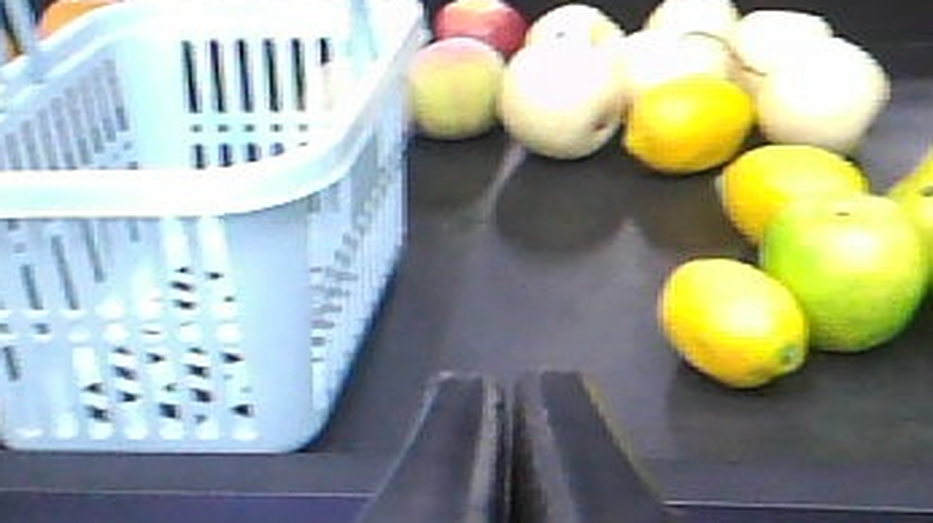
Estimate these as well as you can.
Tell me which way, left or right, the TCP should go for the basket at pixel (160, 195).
left
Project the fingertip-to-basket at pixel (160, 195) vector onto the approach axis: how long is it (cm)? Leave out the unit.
37.5
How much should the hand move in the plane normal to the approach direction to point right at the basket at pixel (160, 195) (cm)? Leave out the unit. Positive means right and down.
[-12.8, 13.4]
